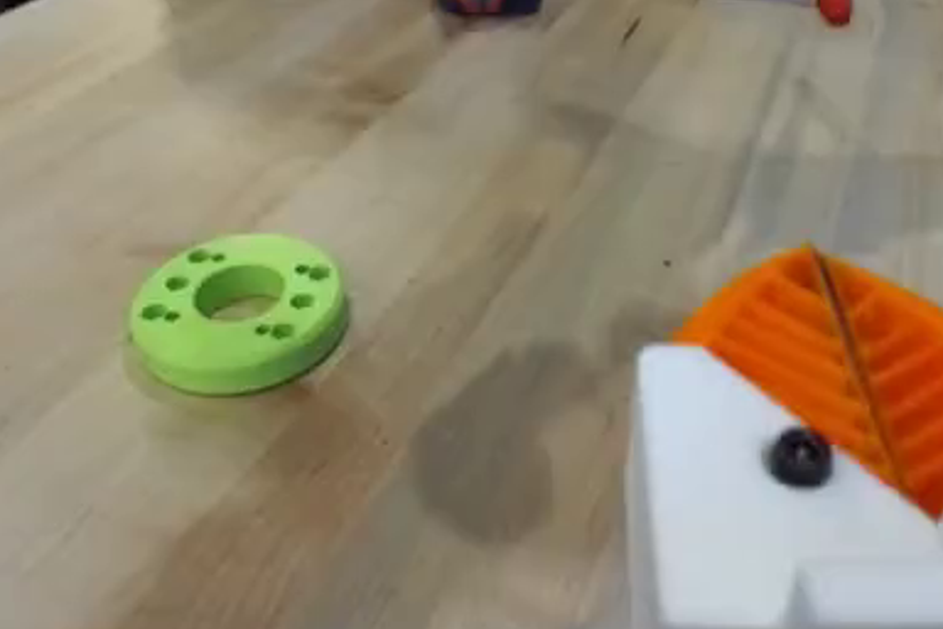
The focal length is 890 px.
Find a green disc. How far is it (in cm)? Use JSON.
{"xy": [214, 352], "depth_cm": 36.1}
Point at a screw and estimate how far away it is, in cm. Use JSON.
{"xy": [796, 455], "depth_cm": 11.3}
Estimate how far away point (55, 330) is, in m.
0.39
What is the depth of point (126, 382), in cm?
37.2
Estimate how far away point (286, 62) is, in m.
0.61
